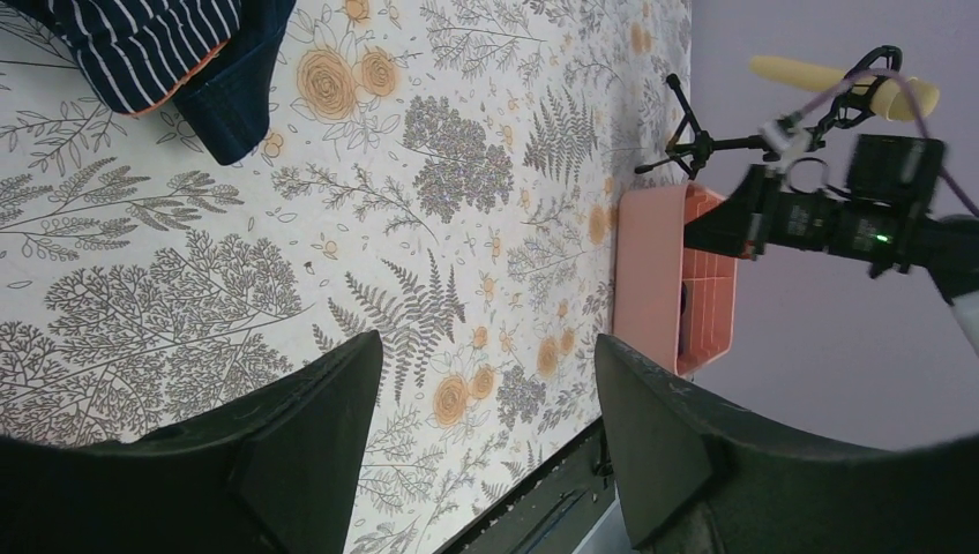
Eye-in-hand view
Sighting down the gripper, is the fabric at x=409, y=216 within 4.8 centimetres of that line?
Nope.
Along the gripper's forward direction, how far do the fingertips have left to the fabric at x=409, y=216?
17.2 centimetres.
